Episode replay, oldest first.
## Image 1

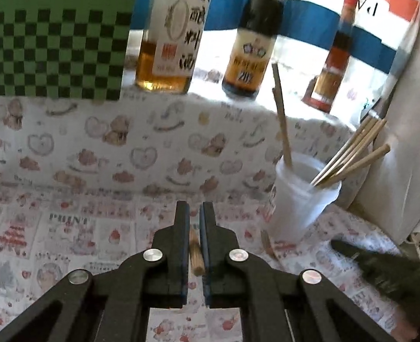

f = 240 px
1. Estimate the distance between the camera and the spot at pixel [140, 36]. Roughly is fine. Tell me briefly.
About 278 millimetres from the camera.
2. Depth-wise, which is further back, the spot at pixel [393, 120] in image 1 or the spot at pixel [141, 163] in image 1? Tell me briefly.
The spot at pixel [393, 120] in image 1, by depth.
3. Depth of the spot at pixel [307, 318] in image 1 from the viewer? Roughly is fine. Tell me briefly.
About 55 millimetres.
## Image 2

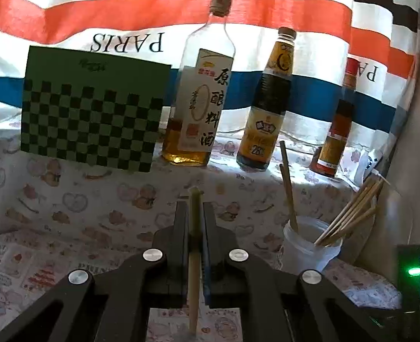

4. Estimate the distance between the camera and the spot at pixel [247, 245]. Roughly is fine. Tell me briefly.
About 415 millimetres from the camera.
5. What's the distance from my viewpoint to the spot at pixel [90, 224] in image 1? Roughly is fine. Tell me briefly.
265 millimetres from the camera.
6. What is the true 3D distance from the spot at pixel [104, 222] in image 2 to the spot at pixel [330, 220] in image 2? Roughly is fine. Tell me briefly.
Roughly 440 millimetres.
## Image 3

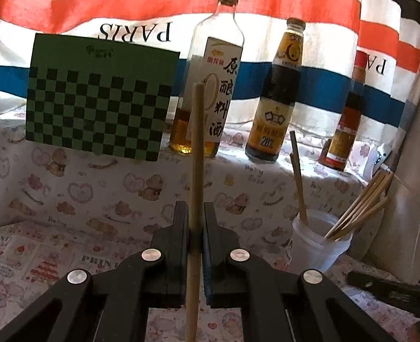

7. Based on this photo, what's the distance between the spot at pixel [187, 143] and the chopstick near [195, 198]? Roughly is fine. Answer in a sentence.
I'd say 226 millimetres.
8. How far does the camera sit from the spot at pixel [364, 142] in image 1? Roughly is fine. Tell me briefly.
Somewhere near 298 millimetres.
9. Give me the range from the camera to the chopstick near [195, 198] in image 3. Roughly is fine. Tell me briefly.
About 105 millimetres from the camera.
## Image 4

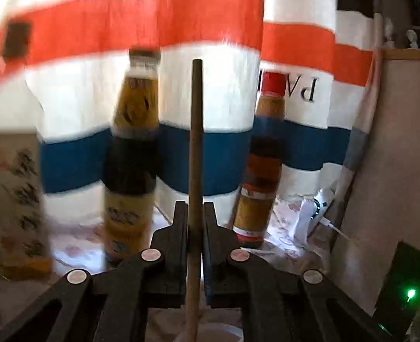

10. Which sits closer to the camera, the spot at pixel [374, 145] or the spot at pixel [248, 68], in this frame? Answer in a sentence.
The spot at pixel [248, 68] is closest.
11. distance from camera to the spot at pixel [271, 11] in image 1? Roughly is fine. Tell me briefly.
Looks like 274 millimetres.
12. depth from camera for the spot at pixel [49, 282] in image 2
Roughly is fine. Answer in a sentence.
The camera is 230 millimetres from the spot at pixel [49, 282] in image 2.
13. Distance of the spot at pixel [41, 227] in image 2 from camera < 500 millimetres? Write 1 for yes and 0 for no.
1
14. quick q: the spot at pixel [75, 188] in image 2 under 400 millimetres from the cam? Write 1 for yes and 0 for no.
1
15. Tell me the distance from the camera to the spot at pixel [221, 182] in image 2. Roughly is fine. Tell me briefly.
Looks like 350 millimetres.
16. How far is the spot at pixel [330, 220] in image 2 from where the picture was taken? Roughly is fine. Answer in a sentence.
The camera is 465 millimetres from the spot at pixel [330, 220] in image 2.
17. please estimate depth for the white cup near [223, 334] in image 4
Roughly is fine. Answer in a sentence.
The camera is 245 millimetres from the white cup near [223, 334] in image 4.
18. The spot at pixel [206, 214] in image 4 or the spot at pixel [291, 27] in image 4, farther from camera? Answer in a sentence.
The spot at pixel [291, 27] in image 4, it's more distant.
